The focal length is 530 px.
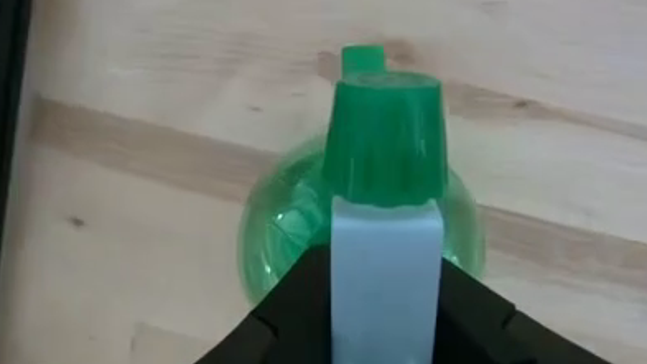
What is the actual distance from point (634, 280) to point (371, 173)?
0.217 meters

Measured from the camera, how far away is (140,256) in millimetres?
254

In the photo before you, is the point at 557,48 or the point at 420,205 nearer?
the point at 420,205

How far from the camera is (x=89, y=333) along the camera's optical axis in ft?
0.867

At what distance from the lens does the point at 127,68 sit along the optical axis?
238 millimetres

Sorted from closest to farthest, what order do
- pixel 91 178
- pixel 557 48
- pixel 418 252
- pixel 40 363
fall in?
1. pixel 418 252
2. pixel 557 48
3. pixel 91 178
4. pixel 40 363

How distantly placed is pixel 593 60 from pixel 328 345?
0.653ft

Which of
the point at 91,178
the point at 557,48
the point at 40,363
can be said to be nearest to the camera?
the point at 557,48

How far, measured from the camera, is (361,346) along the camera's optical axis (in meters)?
0.075

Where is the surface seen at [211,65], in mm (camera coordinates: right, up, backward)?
(-50, 52, -235)

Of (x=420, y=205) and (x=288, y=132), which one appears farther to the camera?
(x=288, y=132)

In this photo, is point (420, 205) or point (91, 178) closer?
point (420, 205)

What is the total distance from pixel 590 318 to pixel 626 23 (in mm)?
128

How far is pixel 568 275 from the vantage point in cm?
23.9

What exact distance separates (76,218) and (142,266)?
3.9 cm

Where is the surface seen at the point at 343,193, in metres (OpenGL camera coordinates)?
(0.003, -0.002, -0.072)

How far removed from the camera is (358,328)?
7.4 cm

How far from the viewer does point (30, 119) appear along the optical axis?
0.246m

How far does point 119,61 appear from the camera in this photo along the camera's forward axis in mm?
238

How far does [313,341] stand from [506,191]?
0.613 feet

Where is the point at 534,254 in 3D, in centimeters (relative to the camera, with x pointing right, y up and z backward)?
(9.3, -3.2, -23.9)

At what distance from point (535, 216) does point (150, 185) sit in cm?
17.5

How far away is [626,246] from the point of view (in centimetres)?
23.5
